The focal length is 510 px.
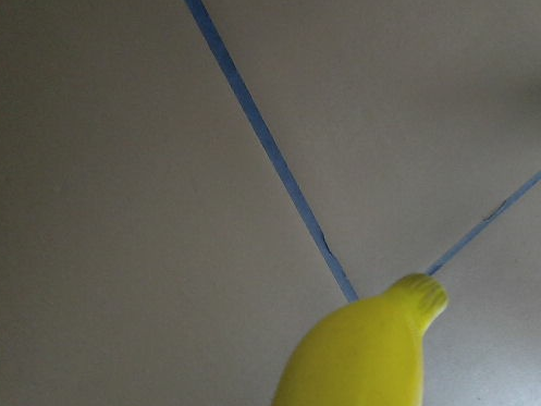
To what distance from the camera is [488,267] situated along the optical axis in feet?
1.725

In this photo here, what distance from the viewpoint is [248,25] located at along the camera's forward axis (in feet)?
1.154

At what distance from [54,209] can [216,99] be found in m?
0.127

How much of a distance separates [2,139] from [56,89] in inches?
1.68

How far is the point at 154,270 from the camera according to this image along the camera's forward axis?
0.368m

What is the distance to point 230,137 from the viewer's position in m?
0.367

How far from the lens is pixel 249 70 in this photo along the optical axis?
36.0 cm

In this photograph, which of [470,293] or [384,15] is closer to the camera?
[384,15]

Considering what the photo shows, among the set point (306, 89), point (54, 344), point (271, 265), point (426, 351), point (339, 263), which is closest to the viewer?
point (54, 344)

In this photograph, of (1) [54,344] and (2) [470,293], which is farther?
(2) [470,293]

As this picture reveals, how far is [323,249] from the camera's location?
42.9cm

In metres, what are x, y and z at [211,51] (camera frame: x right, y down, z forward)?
(-0.040, -0.102, 0.346)

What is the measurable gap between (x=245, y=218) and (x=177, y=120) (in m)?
0.090

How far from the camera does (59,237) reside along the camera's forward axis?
1.099ft

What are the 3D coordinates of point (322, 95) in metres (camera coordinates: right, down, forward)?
(0.040, -0.083, 0.390)

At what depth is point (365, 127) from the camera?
41.4 centimetres

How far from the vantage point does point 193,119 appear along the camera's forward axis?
35.2 centimetres

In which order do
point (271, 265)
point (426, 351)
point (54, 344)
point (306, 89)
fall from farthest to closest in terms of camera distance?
point (426, 351) > point (271, 265) > point (306, 89) > point (54, 344)

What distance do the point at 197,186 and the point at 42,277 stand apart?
116 mm

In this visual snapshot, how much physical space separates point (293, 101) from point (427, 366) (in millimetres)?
322

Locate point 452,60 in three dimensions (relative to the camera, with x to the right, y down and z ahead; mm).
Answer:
(158, -124, 435)

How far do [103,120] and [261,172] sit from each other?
0.118 metres

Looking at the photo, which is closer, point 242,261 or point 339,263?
point 242,261
